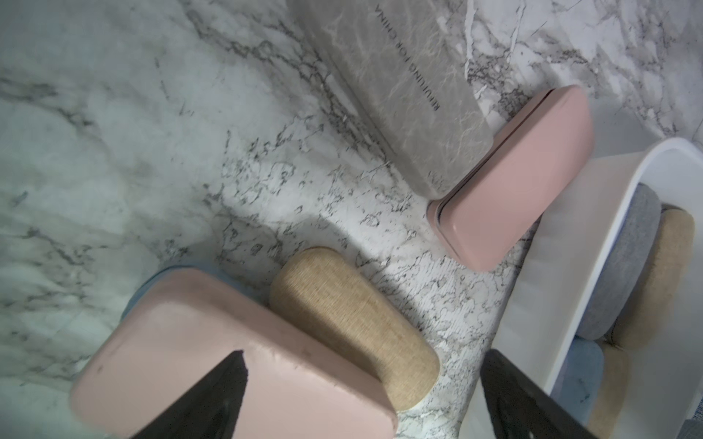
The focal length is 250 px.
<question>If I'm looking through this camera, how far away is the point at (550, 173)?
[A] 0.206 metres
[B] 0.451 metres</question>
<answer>[A]</answer>
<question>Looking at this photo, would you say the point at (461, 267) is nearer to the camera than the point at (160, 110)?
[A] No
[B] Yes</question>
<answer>[A]</answer>
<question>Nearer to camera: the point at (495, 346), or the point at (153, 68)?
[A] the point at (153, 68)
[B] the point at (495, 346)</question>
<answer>[A]</answer>
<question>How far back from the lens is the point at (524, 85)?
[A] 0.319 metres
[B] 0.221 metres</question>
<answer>[B]</answer>
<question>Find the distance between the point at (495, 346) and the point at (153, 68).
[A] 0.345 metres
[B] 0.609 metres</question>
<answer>[A]</answer>
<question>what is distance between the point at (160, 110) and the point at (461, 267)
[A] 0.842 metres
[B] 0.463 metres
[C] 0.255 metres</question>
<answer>[C]</answer>
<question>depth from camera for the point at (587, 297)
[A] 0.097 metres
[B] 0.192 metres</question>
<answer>[B]</answer>
